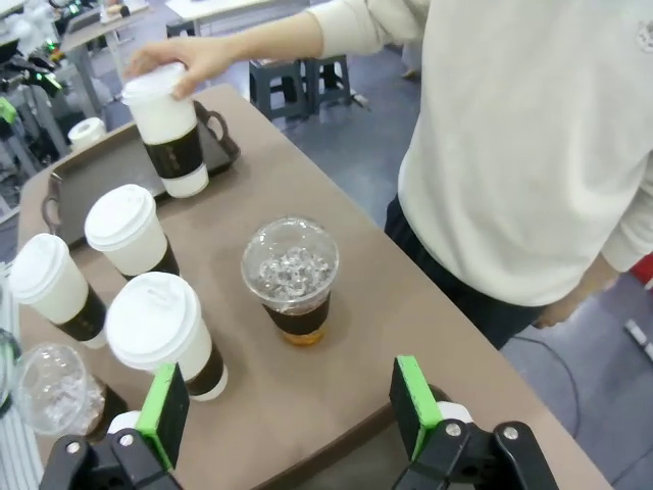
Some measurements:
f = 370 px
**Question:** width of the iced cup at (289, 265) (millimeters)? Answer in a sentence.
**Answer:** I'd say 83 mm.

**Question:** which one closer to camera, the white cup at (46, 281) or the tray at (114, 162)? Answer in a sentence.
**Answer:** The white cup is nearer.

